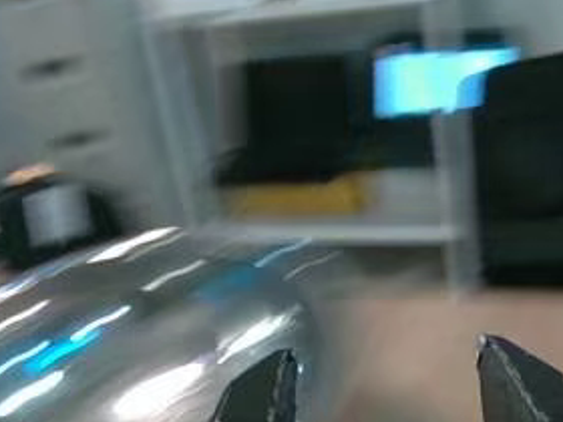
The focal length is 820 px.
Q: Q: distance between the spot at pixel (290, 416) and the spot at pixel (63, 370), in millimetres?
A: roughly 253 mm
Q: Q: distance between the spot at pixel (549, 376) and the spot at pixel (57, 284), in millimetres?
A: roughly 287 mm
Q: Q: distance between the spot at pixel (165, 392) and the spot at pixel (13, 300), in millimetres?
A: roughly 82 mm
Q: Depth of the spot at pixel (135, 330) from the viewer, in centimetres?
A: It's about 33.2 cm away.
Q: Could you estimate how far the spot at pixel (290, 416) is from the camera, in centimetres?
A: The camera is 9.1 cm from the spot at pixel (290, 416).
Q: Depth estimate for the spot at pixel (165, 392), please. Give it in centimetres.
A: Roughly 31.1 cm.
